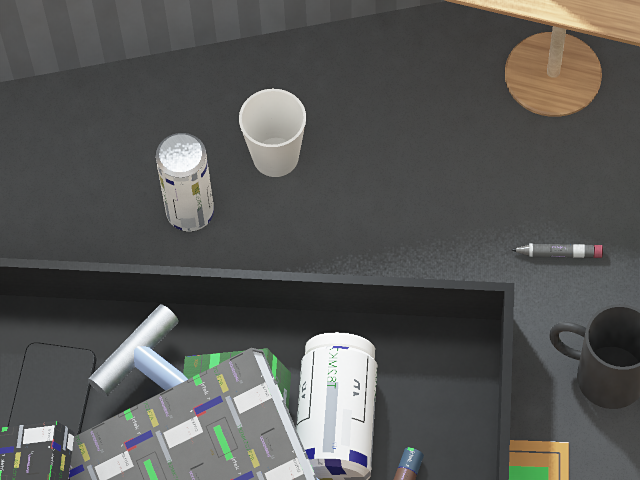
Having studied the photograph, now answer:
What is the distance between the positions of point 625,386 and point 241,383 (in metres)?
0.402

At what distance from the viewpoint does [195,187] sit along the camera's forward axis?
233.0 centimetres

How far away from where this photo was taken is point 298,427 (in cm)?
225.1

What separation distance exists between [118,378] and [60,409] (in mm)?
83

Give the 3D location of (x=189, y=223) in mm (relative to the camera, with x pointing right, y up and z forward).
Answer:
(-142, 18, 2397)

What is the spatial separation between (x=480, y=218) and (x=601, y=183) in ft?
0.462

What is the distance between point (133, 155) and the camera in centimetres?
246.4

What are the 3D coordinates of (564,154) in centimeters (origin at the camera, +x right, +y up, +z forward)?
(27.1, 9.5, 245.2)

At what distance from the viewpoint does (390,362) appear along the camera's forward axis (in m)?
2.339

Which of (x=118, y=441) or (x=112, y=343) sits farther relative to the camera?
(x=112, y=343)

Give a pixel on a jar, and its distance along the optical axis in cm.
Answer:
(338, 405), 223.4 cm

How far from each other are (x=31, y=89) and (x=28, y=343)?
31.7cm

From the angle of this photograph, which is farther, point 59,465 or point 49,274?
point 49,274

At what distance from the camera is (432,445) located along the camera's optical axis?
90.40 inches

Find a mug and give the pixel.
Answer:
(606, 355)

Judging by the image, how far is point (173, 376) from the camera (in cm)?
226.6

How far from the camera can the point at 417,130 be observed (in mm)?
2470

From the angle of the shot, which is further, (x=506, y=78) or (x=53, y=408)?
(x=506, y=78)

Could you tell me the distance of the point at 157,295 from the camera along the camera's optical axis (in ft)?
7.742
